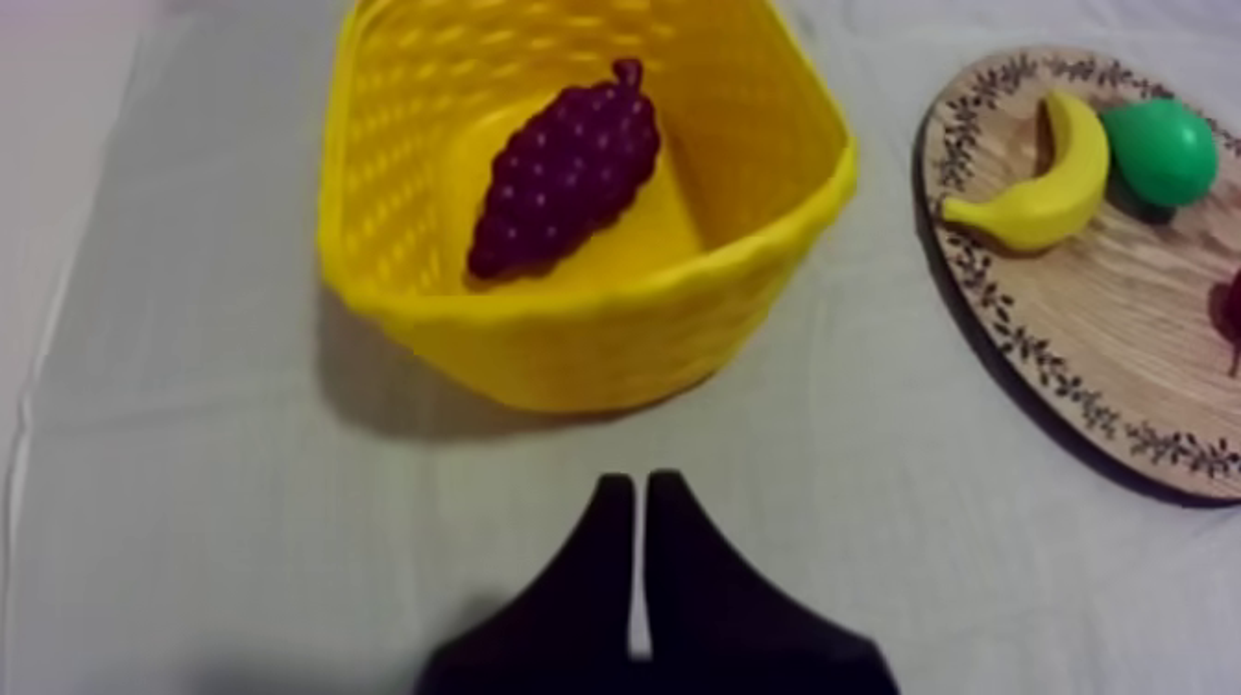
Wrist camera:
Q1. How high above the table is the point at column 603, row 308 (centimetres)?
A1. Around 10.9 centimeters.

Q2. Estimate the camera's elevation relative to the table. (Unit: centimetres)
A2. Around 29.0 centimeters.

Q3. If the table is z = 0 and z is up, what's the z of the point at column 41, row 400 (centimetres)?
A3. Around 0.0 centimeters.

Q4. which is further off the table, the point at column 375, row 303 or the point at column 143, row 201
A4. The point at column 375, row 303.

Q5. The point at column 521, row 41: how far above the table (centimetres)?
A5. Around 4.4 centimeters.

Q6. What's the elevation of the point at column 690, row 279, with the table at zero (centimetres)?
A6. Around 11.0 centimeters.

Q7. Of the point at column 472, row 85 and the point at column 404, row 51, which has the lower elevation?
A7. The point at column 472, row 85.

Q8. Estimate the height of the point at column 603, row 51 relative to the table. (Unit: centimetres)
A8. Around 2.9 centimeters.

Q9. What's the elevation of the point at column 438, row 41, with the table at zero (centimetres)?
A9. Around 6.4 centimeters.

